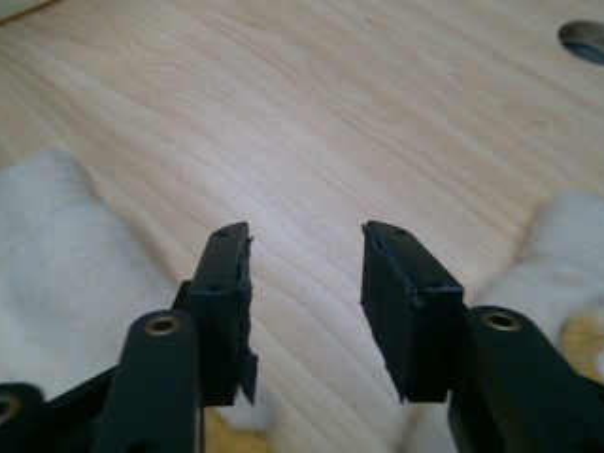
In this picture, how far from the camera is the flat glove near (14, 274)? 0.165 metres
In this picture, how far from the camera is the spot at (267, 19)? 0.294 metres
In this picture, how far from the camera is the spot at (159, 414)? 0.050 metres
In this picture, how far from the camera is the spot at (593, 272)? 0.197 metres
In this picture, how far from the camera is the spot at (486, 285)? 0.199 metres
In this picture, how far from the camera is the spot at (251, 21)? 0.291 metres
